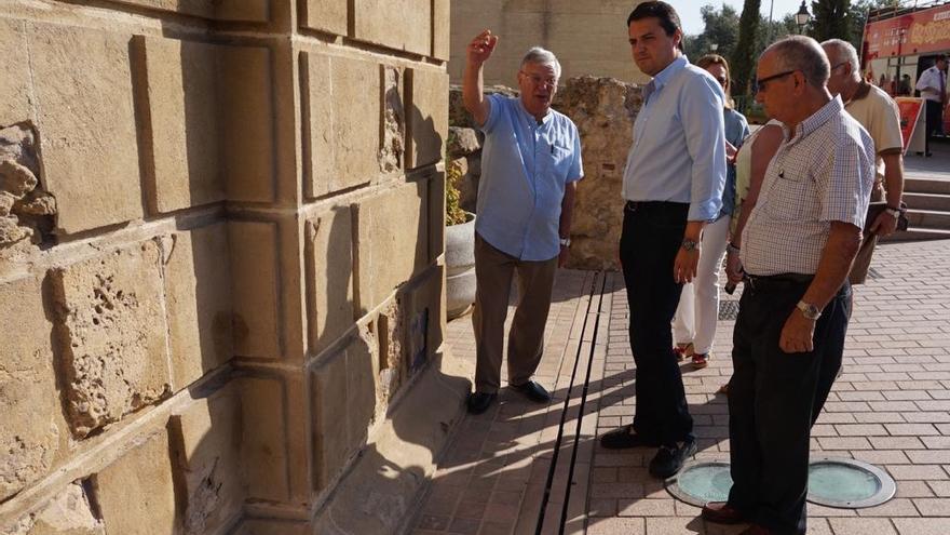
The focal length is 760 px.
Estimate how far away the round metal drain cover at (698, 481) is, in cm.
361.3
